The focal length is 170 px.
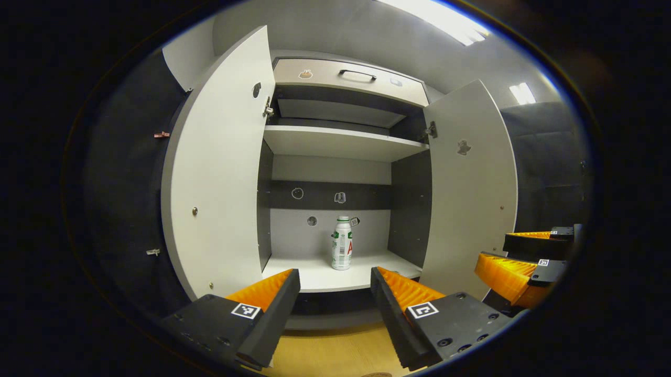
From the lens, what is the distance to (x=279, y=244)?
2.000ft

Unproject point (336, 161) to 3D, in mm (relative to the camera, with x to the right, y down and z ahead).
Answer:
(6, -132, 666)

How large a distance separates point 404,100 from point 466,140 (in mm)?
250

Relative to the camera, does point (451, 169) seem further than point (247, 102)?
Yes

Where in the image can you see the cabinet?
[341, 144]

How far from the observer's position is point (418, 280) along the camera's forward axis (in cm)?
43.1

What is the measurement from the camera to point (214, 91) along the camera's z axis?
11.9 cm

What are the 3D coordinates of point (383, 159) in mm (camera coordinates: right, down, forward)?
(204, -146, 664)

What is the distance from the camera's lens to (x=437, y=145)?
408 mm

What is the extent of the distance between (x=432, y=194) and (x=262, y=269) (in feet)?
1.89

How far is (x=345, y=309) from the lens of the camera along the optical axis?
476mm

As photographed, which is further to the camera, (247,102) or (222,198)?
(247,102)

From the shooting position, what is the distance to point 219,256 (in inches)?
6.43

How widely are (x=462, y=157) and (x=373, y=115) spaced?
1.298 feet

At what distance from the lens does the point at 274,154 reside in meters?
0.62

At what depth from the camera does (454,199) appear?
13.84 inches

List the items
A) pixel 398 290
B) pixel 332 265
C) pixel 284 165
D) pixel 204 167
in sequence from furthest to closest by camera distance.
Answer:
1. pixel 284 165
2. pixel 332 265
3. pixel 204 167
4. pixel 398 290

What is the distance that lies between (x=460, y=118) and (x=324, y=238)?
0.66 metres
